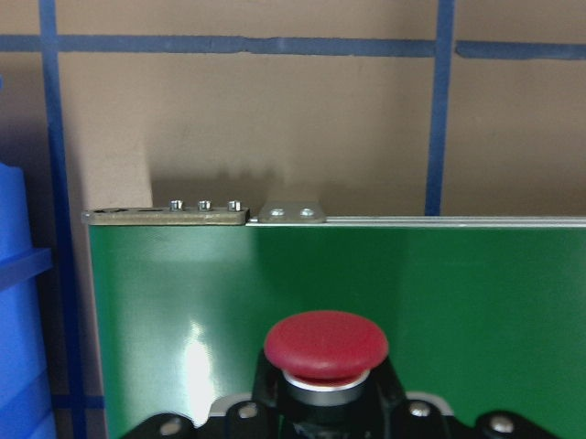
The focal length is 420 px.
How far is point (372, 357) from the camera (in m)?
0.13
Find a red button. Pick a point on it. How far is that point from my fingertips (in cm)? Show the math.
Where the fingertips would meet: pixel (328, 373), depth ≈ 16.0 cm
Red button: pixel (314, 345), depth ≈ 13.8 cm
Ahead = object depth − fingertip depth = 13.8 − 16.0 = -2.2 cm
Right of the fingertips ≈ -0.6 cm
Down from the fingertips ≈ -1.7 cm
Distance = √(ahead² + right² + down²) = √((-2.2)² + (-0.6)² + (-1.7)²) = 2.8 cm
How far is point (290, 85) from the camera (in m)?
0.26
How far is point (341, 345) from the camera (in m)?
0.14
